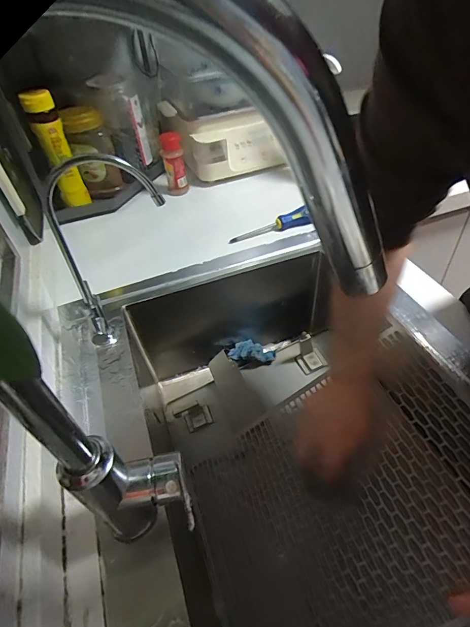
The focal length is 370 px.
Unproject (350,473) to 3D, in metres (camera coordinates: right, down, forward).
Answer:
(0.136, 0.188, 0.433)

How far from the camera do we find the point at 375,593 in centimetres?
37.6

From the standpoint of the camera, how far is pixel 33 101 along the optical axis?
2.094 ft

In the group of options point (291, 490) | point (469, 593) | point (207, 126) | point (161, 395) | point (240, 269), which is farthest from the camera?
point (207, 126)

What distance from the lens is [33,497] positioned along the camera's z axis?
338 mm

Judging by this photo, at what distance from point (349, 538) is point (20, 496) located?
1.114ft

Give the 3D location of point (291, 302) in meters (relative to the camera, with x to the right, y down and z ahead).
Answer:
(0.118, -0.024, 0.776)

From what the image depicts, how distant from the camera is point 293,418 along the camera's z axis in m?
0.538

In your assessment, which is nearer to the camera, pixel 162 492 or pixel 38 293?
pixel 162 492

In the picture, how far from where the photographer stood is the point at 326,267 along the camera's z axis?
27.78 inches

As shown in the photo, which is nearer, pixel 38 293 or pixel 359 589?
pixel 359 589

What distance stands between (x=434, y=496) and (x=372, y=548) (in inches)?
3.36

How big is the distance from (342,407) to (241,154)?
65.1 centimetres

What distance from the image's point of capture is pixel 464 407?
43.3 cm

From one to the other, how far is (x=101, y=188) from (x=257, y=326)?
46.1 centimetres

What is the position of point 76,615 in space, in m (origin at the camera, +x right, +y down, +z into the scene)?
(-0.136, 0.258, 0.315)

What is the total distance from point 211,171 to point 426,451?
70.6cm

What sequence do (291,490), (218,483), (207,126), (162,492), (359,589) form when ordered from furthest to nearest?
(207,126) > (218,483) > (291,490) > (359,589) > (162,492)

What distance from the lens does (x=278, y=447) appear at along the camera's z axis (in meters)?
0.524

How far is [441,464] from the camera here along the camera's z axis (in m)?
0.408

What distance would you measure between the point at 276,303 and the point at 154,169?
446 millimetres

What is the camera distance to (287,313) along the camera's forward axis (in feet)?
2.607

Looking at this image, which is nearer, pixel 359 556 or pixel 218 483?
pixel 359 556
